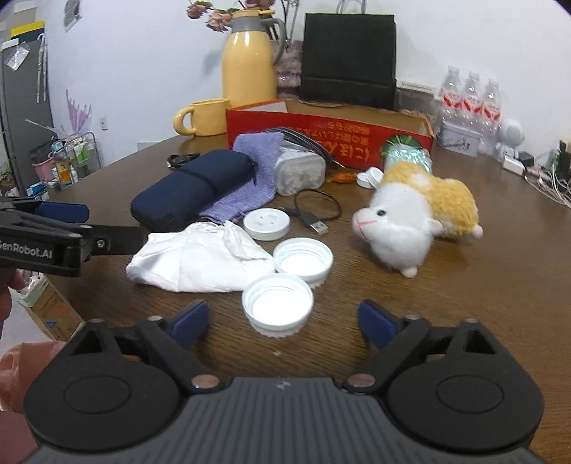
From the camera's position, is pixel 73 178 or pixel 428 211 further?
pixel 73 178

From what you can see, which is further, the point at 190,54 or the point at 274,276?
the point at 190,54

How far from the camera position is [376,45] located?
0.506 metres

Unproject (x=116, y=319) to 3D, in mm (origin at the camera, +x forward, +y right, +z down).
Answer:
(151, -116, 56)

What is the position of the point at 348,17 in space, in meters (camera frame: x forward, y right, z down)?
(0.496, 0.165, -0.571)

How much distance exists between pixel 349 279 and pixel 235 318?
86mm

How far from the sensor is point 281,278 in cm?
16.7

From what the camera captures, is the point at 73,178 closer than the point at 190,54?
No

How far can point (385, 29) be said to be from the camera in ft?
1.536

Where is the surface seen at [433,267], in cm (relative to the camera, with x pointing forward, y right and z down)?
(19.8, 12.4, 2.4)

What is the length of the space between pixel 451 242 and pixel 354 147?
193 millimetres

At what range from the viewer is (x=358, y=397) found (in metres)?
0.050

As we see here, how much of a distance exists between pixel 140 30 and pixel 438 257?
57.13 inches

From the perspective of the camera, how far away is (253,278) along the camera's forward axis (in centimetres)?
17.8

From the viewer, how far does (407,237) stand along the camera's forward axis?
0.542ft

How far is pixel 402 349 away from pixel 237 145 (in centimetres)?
31.5

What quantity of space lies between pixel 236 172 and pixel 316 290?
0.163m

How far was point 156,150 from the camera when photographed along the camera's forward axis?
479mm

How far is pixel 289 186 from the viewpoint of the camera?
289mm

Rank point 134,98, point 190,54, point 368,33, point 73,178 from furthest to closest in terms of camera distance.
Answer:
point 73,178 > point 134,98 > point 190,54 > point 368,33

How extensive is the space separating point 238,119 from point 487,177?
478mm

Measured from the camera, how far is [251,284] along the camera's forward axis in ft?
0.535

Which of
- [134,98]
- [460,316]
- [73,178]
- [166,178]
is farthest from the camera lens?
[73,178]
